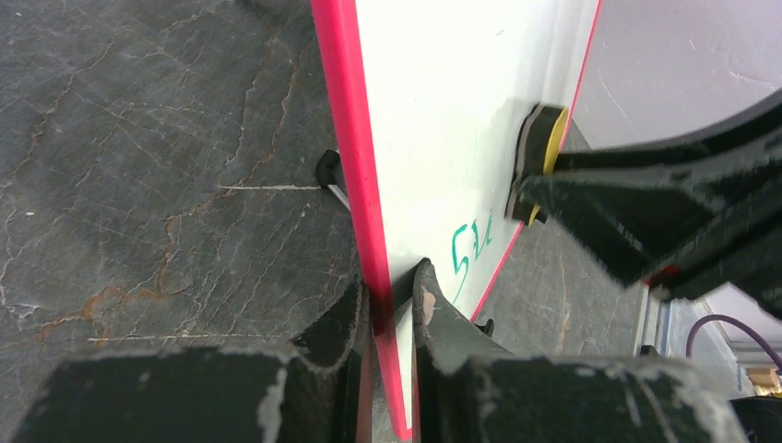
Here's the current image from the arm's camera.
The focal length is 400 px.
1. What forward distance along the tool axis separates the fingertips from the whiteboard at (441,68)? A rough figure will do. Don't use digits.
Two centimetres.
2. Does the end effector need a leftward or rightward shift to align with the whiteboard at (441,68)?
Right.
